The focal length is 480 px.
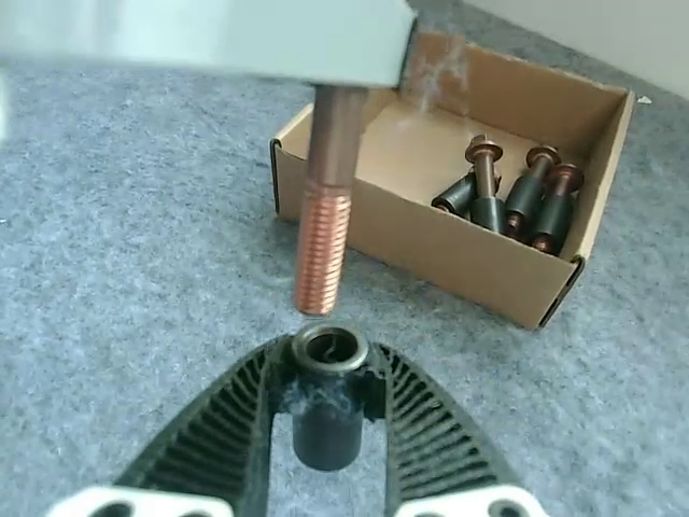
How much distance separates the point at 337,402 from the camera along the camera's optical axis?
109mm

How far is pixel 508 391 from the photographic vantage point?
0.697ft

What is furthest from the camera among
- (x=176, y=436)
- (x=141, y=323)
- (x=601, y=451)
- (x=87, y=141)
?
(x=87, y=141)

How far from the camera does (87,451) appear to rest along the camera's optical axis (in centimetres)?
18.6

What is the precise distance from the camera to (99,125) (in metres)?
0.315

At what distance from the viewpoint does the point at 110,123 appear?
318mm

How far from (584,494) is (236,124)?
28.3cm

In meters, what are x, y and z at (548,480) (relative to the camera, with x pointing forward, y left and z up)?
(0.189, -0.074, -0.086)

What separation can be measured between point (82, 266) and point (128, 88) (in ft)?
0.535

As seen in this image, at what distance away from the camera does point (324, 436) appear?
0.376ft

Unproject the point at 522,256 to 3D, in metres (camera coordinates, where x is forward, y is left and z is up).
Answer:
(0.205, -0.070, 0.001)

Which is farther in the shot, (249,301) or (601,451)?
(249,301)

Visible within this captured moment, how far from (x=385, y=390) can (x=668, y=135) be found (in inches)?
13.58

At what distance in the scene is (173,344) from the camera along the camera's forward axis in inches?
8.57

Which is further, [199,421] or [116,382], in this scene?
[116,382]

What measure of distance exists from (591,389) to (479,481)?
6.34 inches

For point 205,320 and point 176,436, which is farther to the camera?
point 205,320

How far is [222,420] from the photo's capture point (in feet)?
0.303

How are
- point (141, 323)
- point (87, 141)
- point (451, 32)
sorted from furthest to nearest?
point (451, 32) > point (87, 141) > point (141, 323)

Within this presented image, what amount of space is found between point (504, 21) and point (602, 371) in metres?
0.355

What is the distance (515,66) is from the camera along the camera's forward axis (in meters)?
0.302

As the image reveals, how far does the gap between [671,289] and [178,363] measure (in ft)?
0.816

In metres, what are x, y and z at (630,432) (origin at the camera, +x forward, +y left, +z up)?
(0.204, -0.114, -0.073)
